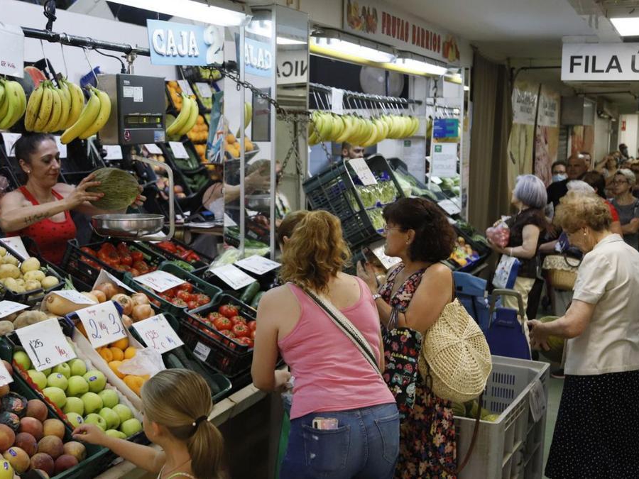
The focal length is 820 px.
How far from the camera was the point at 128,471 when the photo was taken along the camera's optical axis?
2496 mm

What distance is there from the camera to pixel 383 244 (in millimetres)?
5894

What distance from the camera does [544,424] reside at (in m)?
3.84

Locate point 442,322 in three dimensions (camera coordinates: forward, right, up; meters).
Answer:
(3.00, 0.45, -0.30)

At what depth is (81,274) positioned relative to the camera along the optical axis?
378cm

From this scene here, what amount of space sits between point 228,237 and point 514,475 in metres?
2.21

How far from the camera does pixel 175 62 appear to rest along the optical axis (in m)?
4.15

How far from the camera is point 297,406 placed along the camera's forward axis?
102 inches

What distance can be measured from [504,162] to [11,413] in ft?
30.8

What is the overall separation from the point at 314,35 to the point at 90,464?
3948 millimetres

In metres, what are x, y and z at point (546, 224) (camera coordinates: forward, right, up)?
(6.15, 1.70, 0.11)

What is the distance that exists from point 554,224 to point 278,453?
1.61 meters

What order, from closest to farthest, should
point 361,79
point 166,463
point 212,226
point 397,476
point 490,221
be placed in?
point 166,463, point 397,476, point 212,226, point 361,79, point 490,221

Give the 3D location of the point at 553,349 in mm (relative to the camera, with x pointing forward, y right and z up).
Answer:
(4206, 1199, -564)

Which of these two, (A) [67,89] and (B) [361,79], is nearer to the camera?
(A) [67,89]

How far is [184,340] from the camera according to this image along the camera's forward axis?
3.41 m

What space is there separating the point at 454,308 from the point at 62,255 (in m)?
2.17

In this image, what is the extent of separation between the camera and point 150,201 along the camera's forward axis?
577cm

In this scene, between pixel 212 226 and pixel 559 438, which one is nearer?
pixel 559 438

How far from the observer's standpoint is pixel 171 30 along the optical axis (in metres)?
4.13

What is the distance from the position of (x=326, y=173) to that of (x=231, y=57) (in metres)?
1.23

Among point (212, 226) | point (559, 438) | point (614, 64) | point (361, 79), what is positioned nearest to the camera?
point (559, 438)

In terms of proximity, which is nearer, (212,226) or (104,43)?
(104,43)
